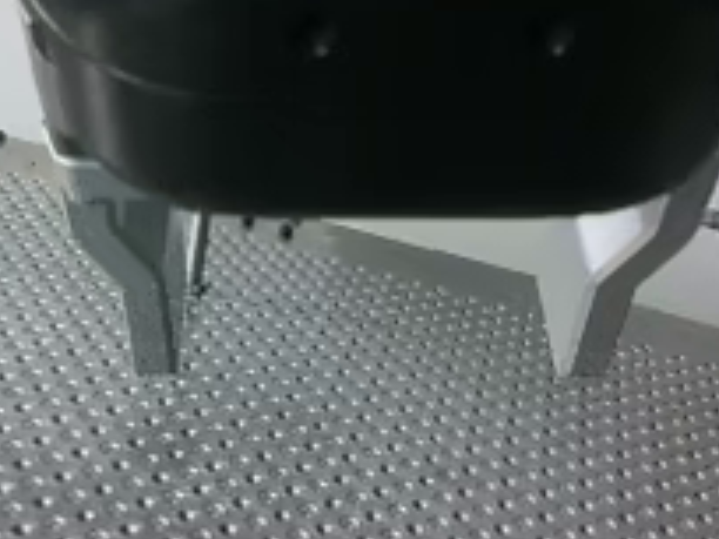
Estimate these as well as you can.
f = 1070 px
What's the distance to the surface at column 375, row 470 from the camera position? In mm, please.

535 mm

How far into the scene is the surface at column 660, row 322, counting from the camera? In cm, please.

76.3 cm

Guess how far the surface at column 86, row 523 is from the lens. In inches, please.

18.0 in

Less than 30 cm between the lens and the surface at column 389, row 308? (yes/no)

No

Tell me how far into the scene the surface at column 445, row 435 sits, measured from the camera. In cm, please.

58.0 cm

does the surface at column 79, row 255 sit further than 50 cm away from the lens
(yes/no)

Yes

